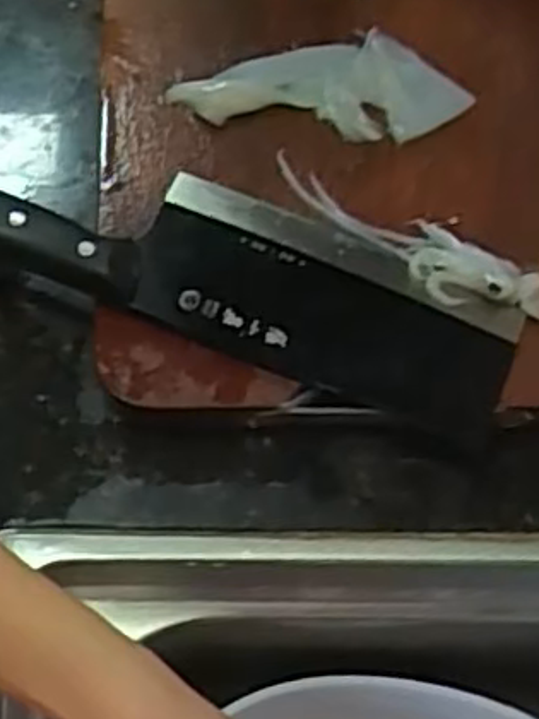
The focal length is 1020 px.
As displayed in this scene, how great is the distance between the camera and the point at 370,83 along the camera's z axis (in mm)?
543

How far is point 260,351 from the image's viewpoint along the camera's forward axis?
1.540 ft

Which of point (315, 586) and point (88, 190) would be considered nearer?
point (315, 586)

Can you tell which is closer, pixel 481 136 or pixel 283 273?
pixel 283 273

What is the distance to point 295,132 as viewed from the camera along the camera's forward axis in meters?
0.527

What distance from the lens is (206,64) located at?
53.2 centimetres

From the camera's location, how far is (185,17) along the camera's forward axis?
54.7 cm

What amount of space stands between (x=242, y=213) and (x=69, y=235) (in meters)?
0.084

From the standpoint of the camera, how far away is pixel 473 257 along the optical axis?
491 mm

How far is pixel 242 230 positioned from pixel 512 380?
145 mm

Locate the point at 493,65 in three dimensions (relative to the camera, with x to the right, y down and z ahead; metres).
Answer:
(0.117, -0.154, 0.559)

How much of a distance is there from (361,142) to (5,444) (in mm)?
236

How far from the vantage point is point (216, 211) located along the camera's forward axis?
1.619 ft

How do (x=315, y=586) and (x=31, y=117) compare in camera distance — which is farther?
(x=31, y=117)

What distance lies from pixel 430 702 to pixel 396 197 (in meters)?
0.265

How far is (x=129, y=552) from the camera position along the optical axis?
1.494 ft

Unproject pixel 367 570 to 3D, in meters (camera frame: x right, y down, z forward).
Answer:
(0.045, 0.098, 0.474)

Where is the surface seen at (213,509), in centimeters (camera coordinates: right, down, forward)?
(-2.6, 7.0, 46.8)

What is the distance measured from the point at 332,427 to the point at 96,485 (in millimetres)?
113

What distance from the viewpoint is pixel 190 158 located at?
1.680ft

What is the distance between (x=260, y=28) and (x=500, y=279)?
0.613 feet
